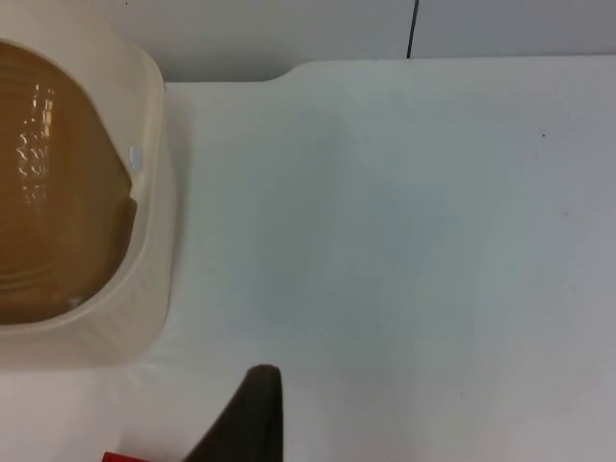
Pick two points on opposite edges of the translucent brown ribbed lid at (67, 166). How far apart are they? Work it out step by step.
True span ≈ 14.5 cm
Endpoints: (67, 76), (67, 310)
Span in pixels = 310 - 76 = 234 px
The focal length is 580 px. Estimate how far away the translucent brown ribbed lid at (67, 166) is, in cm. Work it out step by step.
Distance = focal length × true span / span in pixels = 580 × 14.5 / 234 = 35.9 cm
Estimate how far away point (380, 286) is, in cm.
52.6
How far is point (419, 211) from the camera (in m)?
0.565
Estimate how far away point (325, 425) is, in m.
0.468
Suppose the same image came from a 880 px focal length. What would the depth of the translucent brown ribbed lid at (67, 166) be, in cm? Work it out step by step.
Distance = focal length × true span / span in pixels = 880 × 14.5 / 234 = 54.5 cm
